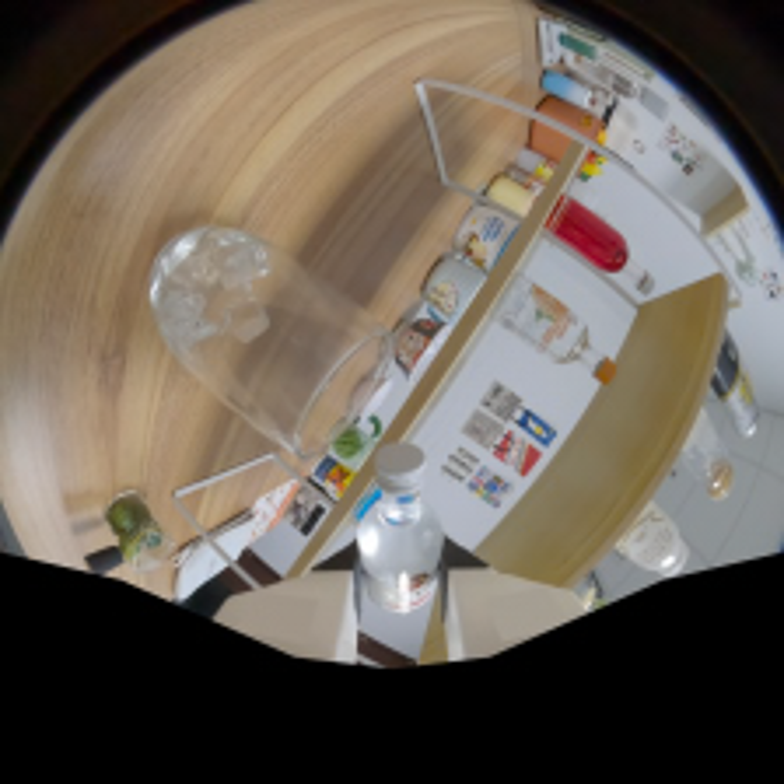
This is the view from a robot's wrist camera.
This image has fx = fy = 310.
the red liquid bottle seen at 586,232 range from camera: 161 mm
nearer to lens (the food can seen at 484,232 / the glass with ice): the glass with ice
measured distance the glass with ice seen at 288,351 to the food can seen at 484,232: 542 mm
